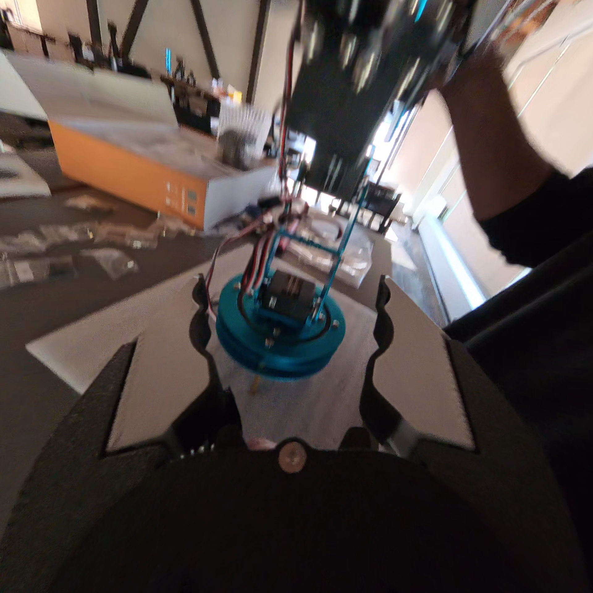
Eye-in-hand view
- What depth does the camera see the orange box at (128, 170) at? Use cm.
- about 41.1 centimetres
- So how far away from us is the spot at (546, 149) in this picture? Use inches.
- about 94.9 inches
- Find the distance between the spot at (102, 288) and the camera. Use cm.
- about 28.1 centimetres
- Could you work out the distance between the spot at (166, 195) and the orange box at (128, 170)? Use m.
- about 0.072 metres
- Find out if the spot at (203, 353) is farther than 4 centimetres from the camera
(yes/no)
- yes
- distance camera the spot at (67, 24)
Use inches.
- about 191.8 inches
